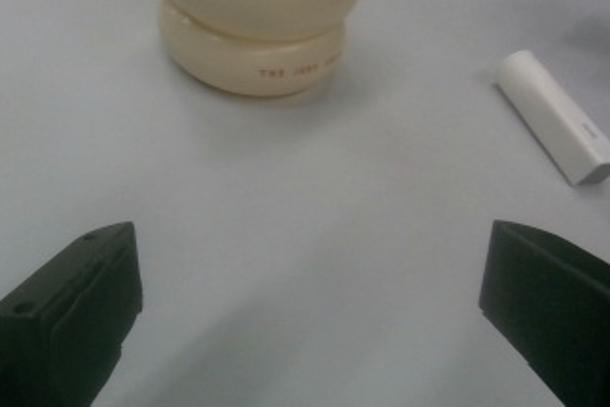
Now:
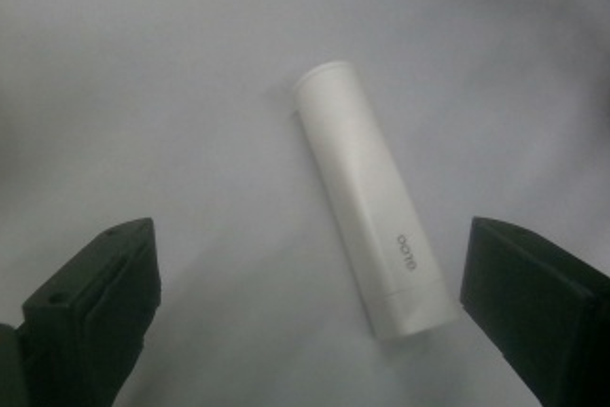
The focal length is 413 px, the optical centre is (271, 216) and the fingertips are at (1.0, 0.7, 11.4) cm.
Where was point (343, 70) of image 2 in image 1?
[528, 54]
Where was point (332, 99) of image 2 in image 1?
[525, 66]
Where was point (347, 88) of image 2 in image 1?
[532, 61]
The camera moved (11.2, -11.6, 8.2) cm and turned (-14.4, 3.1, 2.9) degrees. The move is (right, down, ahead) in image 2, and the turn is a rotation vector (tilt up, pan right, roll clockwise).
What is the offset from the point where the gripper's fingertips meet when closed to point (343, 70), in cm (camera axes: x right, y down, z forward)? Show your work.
Same point in image 1: (528, 54)
Lens distortion: small
Corrected for the turn = (528, 54) rotated by (14.4, -3.1, -2.9) degrees = (521, -88)
Parallax in x = 521 - 343 = 178 px
Pixels from centre = 521 - 271 = 250 px
Depth = (focal length * move right - pixels from centre * move ahead) / parallax = (413 * 11.2 - 250 * 8.2) / 178 = (4625.6 - 2050) / 178 = 2575.6 / 178 = 14.5 cm
Right of the camera = (x - centre x) * depth / focal length = (343 - 271) * 14.5 / 413 = 2.5 cm
Down from the camera = (y - centre y) * depth / focal length = (70 - 216) * 14.5 / 413 = -5.1 cm
Offset = (right, down, depth) - fingertips = (2.5, -5.1, 14.5) - (1.0, 0.7, 11.4) = (1.5, -5.8, 3.1) cm
Would the fingertips close on that exact spot? no
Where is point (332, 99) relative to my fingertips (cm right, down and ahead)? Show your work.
Same point in image 1: (525, 66)
Lens distortion: small
Corrected for the turn = (525, 66) rotated by (14.4, -3.1, -2.9) degrees = (516, -73)
Parallax in x = 516 - 332 = 184 px
Pixels from centre = 516 - 271 = 245 px
Depth = (focal length * move right - pixels from centre * move ahead) / parallax = (413 * 11.2 - 245 * 8.2) / 184 = (4625.6 - 2009) / 184 = 2616.6 / 184 = 14.2 cm
Right of the camera = (x - centre x) * depth / focal length = (332 - 271) * 14.2 / 413 = 2.1 cm
Down from the camera = (y - centre y) * depth / focal length = (99 - 216) * 14.2 / 413 = -4.0 cm
Offset = (right, down, depth) - fingertips = (2.1, -4.0, 14.2) - (1.0, 0.7, 11.4) = (1.1, -4.7, 2.8) cm
Would the fingertips close on that exact spot? no
